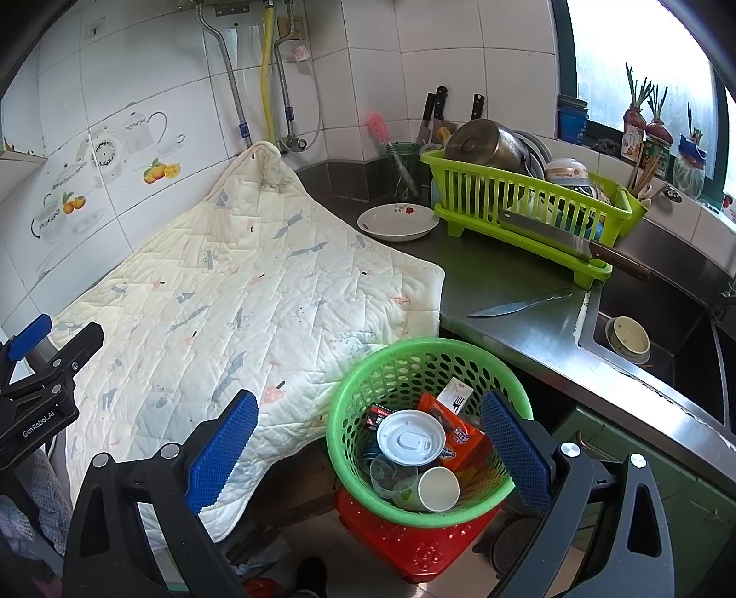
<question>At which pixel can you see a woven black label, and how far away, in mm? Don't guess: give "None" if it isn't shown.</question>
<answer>None</answer>
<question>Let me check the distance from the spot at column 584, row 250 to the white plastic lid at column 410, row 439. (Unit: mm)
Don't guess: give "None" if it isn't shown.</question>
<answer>411</answer>
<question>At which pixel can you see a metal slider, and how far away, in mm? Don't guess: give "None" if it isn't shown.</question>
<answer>None</answer>
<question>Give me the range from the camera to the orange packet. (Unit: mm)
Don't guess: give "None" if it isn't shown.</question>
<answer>353</answer>
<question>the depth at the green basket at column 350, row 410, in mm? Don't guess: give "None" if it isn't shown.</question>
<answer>386</answer>
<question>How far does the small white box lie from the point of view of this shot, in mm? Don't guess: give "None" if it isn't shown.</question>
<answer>414</answer>
